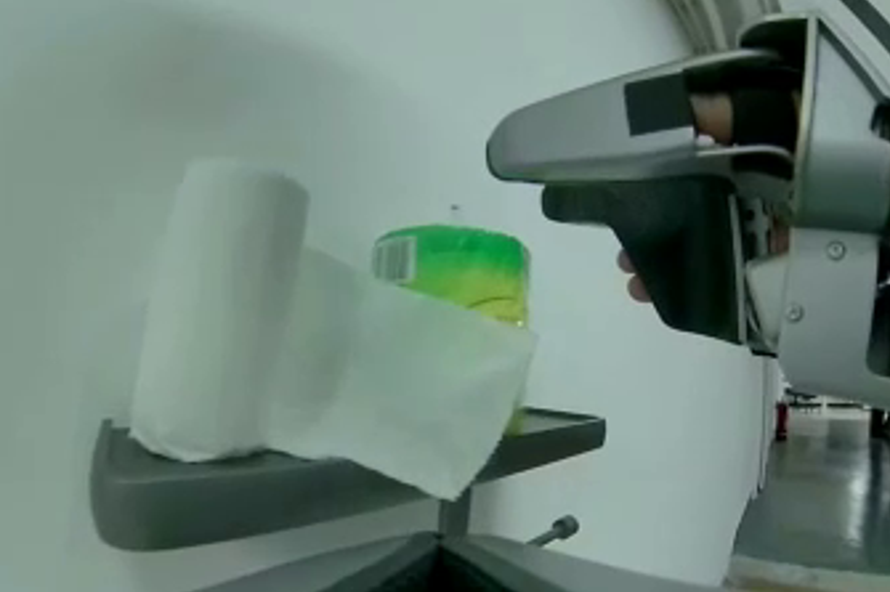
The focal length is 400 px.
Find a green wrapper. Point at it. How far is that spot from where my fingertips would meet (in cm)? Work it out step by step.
Where the fingertips would meet: pixel (469, 533), depth: about 11.0 cm
Green wrapper: pixel (450, 264), depth: about 18.4 cm
Ahead = object depth - fingertip depth = 18.4 - 11.0 = 7.4 cm
Right of the fingertips: about -0.4 cm
Down from the fingertips: about -9.4 cm
Distance = sqrt(ahead^2 + right^2 + down^2) = sqrt(7.4^2 + (-0.4)^2 + (-9.4)^2) = 12.0 cm
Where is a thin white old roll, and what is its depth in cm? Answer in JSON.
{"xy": [213, 314], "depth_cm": 11.9}
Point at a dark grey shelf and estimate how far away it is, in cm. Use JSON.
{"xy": [197, 487], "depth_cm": 9.4}
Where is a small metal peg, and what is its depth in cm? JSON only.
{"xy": [559, 532], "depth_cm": 27.3}
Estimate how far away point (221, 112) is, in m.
0.180
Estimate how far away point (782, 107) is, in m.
0.093
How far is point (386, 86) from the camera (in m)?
0.255
